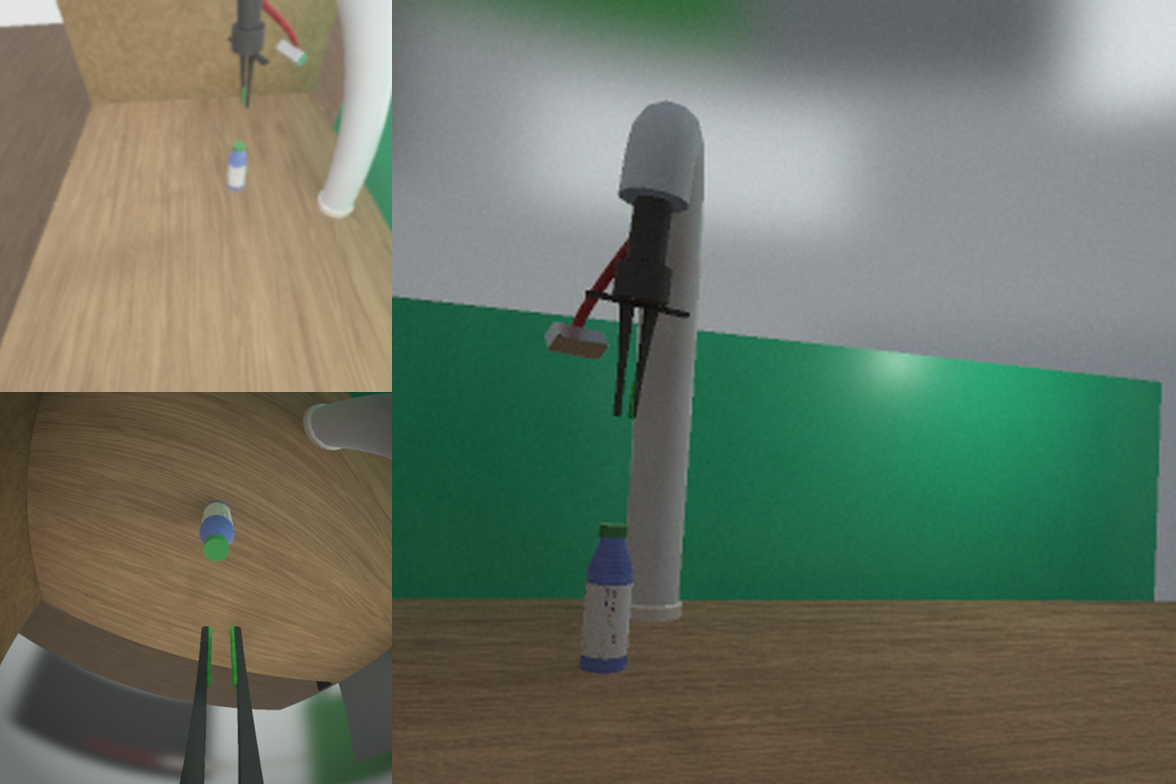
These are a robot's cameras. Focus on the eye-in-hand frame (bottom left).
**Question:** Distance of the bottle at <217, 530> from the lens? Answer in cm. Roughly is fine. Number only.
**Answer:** 22

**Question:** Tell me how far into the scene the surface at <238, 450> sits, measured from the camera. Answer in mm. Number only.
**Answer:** 248

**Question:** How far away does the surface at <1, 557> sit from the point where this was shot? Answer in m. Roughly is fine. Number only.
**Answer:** 0.31

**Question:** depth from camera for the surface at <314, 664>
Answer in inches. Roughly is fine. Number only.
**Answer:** 27

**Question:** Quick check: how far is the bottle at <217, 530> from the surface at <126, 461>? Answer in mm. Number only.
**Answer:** 230

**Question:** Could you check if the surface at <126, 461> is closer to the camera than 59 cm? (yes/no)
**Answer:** yes

